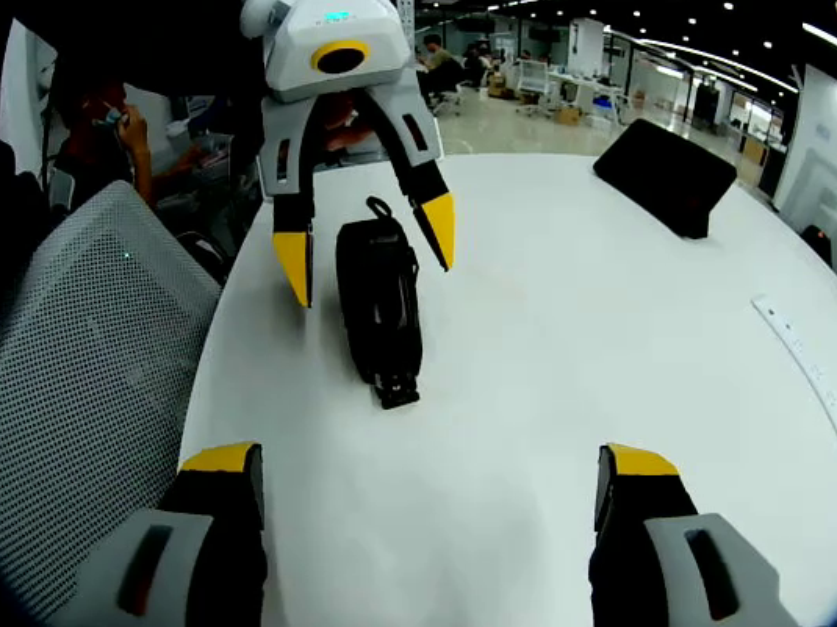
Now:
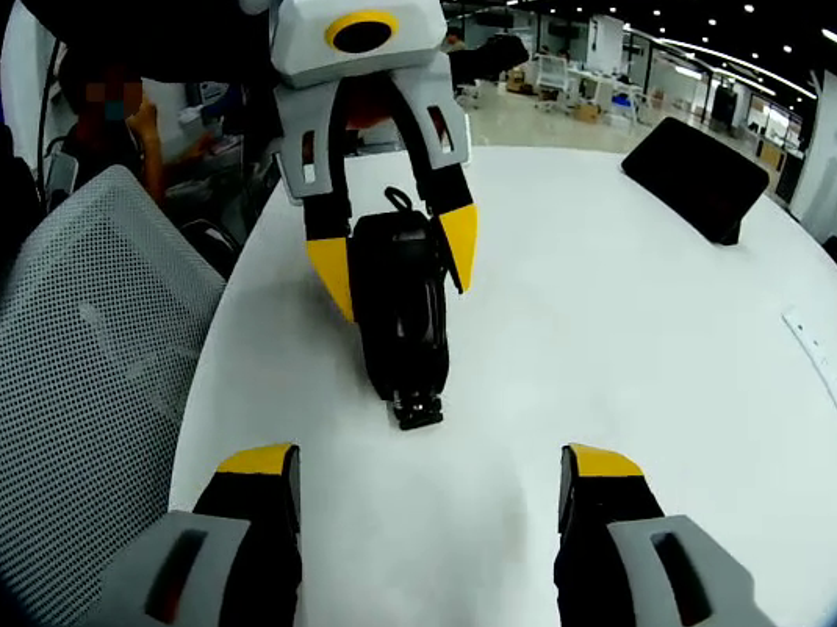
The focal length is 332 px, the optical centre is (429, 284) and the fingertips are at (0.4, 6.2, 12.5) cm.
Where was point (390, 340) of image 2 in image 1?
[369, 327]
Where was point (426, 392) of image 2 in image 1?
[403, 373]
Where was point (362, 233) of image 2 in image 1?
[344, 237]
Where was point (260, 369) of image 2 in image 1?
[255, 367]
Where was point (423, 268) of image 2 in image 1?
[396, 265]
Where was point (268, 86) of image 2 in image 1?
[256, 99]
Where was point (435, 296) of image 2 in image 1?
[407, 288]
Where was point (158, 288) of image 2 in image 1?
[160, 295]
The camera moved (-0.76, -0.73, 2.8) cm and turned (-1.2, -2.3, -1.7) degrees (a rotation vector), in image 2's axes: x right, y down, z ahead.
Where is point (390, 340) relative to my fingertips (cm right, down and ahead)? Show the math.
Match in image 1: (369, 327)
Lens distortion: small
Without the rotation = (369, 327) rotated by (1.2, 2.3, 1.7) degrees = (382, 318)
Parallax in y = 318 - 340 = -22 px
Pixels from centre = 318 - 284 = 34 px
Depth = (focal length · move down - pixels from centre · move ahead) / parallax = (332 · (-0.73) - 34 · 2.8) / (-22) = (-242.36 - 95.2) / (-22) = -337.56 / (-22) = 15.3 cm
Right of the camera = (x - centre x) · depth / focal length = (390 - 429) · 15.3 / 332 = -1.8 cm
Down from the camera = (y - centre y) · depth / focal length = (340 - 284) · 15.3 / 332 = 2.6 cm
Offset = (right, down, depth) - fingertips = (-1.8, 2.6, 15.3) - (0.4, 6.2, 12.5) = (-2.2, -3.6, 2.8) cm
Would the fingertips close on that exact spot? no
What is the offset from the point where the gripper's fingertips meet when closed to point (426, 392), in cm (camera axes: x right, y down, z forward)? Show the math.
Match in image 1: (403, 373)
Lens distortion: small
Without the rotation = (403, 373) rotated by (1.2, 2.3, 1.7) degrees = (414, 365)
Parallax in y = 365 - 392 = -27 px
Pixels from centre = 365 - 284 = 81 px
Depth = (focal length · move down - pixels from centre · move ahead) / parallax = (332 · (-0.73) - 81 · 2.8) / (-27) = (-242.36 - 226.8) / (-27) = -469.16 / (-27) = 17.4 cm
Right of the camera ≈ -0.2 cm
Down from the camera ≈ 5.9 cm
Offset = (right, down, depth) - fingertips = (-0.2, 5.9, 17.4) - (0.4, 6.2, 12.5) = (-0.6, -0.3, 4.9) cm
Would the fingertips close on that exact spot? no
